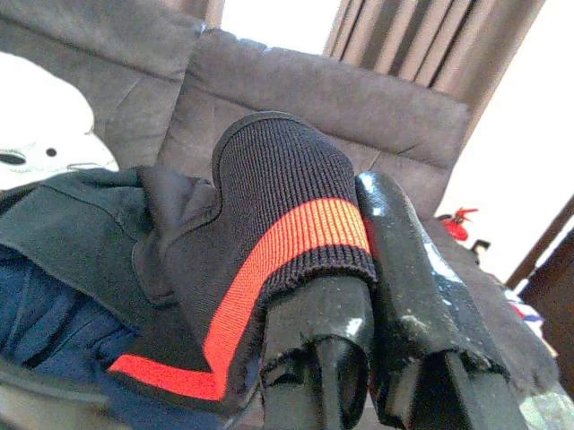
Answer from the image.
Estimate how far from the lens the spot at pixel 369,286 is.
Estimated at 5.9 centimetres.
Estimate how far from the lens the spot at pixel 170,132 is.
Estimated at 99.7 centimetres.
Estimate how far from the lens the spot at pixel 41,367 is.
Estimated at 19.7 centimetres.
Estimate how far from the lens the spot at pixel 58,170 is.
Estimated at 70.5 centimetres.
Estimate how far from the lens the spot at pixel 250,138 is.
Estimated at 10.1 centimetres.
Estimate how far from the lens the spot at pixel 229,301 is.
Estimated at 7.2 centimetres.
